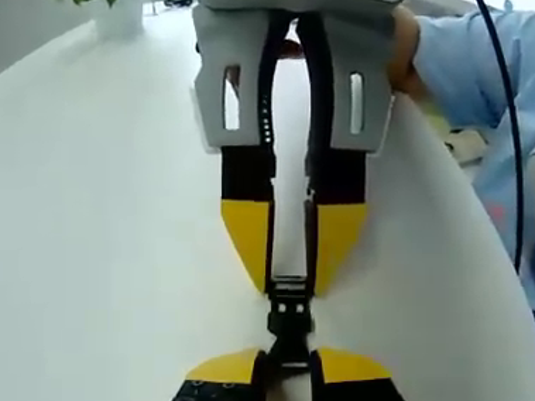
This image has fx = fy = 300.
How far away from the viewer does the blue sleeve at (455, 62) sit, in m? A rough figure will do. 0.25 m
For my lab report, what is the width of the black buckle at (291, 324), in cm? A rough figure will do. 2 cm
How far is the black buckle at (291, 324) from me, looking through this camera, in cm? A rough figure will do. 14 cm
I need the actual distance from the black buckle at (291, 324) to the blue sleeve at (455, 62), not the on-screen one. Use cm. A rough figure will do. 30 cm
